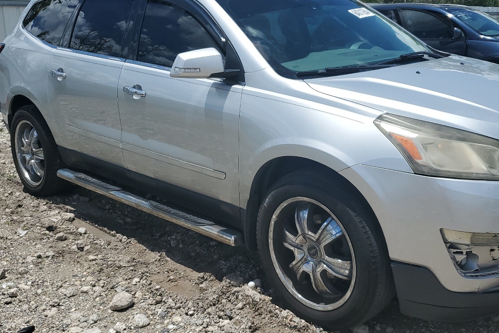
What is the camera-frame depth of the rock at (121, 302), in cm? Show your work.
Edge pixels: (110, 302), (133, 302)
Real size across the view ≈ 13.9 cm
Size in the image = 133 - 110 = 23 px
Focal length ≈ 590 px
Depth = focal length · real size / size in the image = 590 · 13.9 / 23 = 356.6 cm
